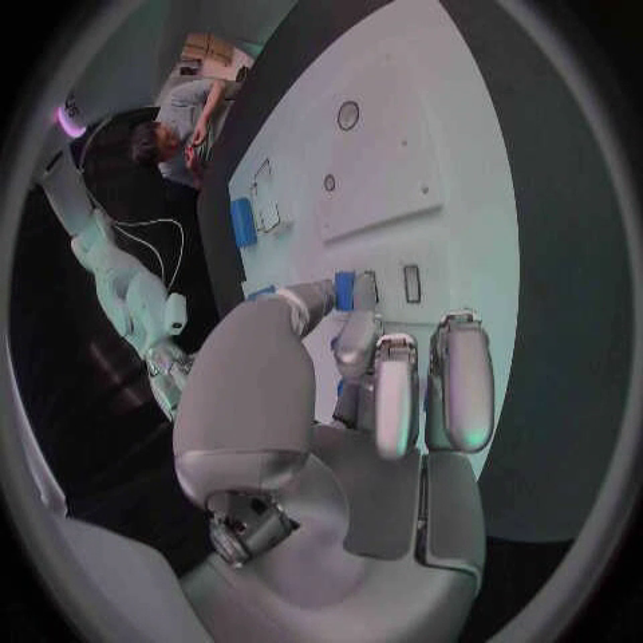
Using depth, how far is pixel (347,135) from pixel (219,212)? (Unit: inches) Round it. Answer: Around 16 inches
What's the distance from my viewpoint to pixel (219,212)? (Unit: inches) Round it. Answer: Around 15 inches
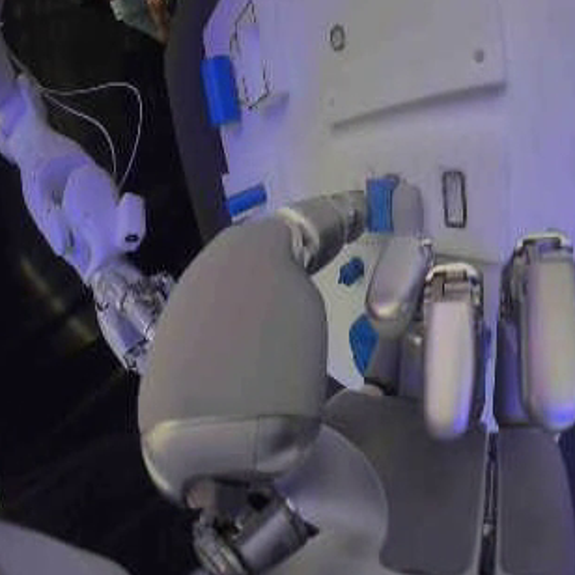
Using depth, how far is pixel (419,150) from pixel (359,176)? (Unit: inches) Round it. Answer: Around 2 inches
What's the distance from my viewpoint to pixel (424,120)? (Unit: inches) Round it. Answer: Around 4 inches
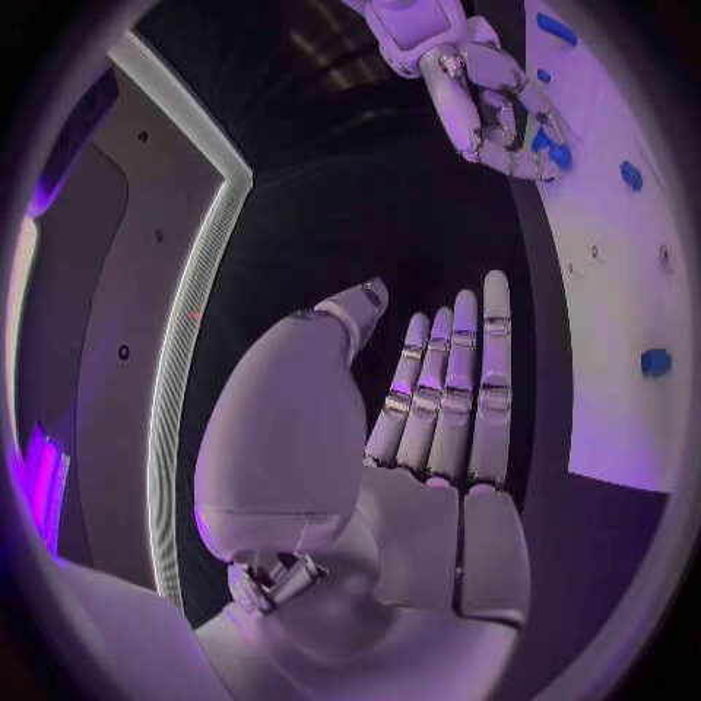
Using depth, how far is pixel (250,232) from pixel (219,343)? (Unit: inches) Round it. Answer: Around 25 inches
What's the distance from my viewpoint to pixel (368,149)? (Unit: inches) Round it. Answer: Around 37 inches
